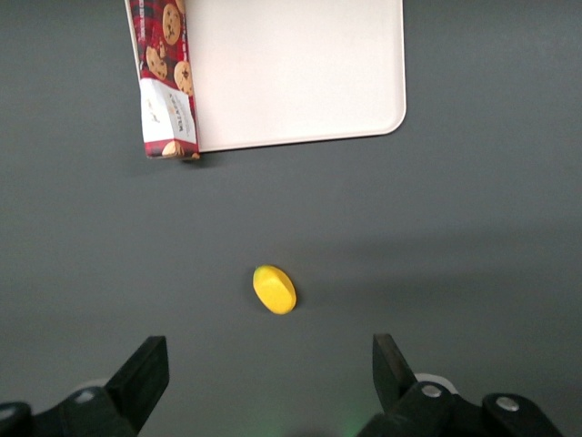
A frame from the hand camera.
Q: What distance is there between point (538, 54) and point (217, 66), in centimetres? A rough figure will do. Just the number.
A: 45
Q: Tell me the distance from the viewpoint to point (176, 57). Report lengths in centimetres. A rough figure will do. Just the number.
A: 50
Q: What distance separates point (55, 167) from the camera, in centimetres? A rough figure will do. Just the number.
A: 54
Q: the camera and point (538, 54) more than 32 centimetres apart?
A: yes
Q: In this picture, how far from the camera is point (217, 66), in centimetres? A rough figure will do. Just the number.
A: 51
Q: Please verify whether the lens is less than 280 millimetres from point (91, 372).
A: no
